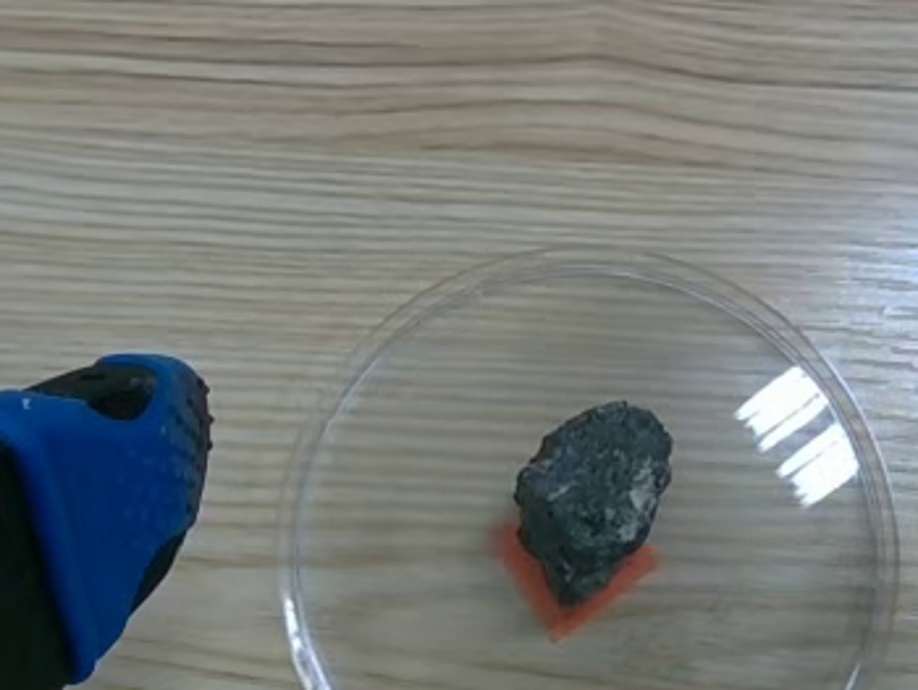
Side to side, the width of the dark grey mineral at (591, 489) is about 2.7cm.
